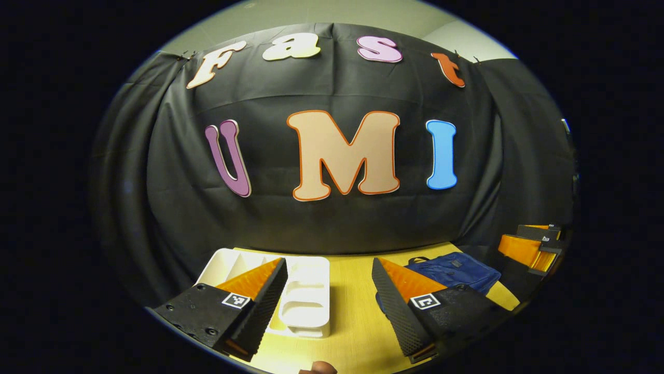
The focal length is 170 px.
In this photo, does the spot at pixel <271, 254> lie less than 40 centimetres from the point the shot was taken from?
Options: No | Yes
No
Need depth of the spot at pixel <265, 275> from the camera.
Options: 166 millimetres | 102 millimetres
102 millimetres
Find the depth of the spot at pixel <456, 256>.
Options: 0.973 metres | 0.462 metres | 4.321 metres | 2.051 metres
0.462 metres
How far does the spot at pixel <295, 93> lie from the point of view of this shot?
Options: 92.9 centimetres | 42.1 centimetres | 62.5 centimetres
42.1 centimetres
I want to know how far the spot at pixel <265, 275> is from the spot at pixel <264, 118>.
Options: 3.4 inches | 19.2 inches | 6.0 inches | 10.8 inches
19.2 inches
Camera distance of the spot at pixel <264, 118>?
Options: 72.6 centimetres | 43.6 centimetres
43.6 centimetres
